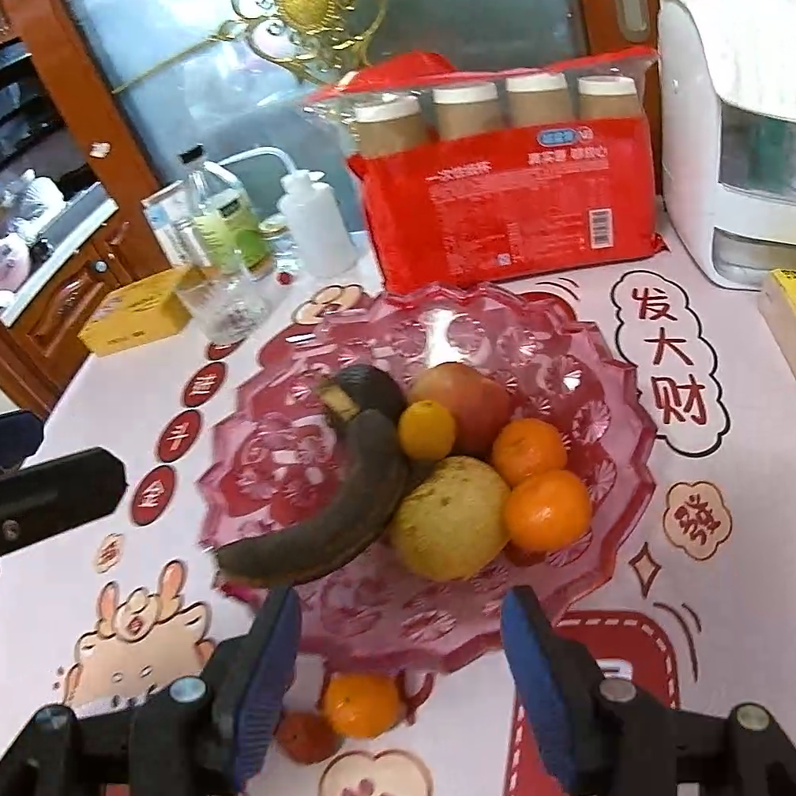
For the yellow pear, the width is three inches.
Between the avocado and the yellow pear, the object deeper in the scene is the avocado.
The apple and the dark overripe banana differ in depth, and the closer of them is the dark overripe banana.
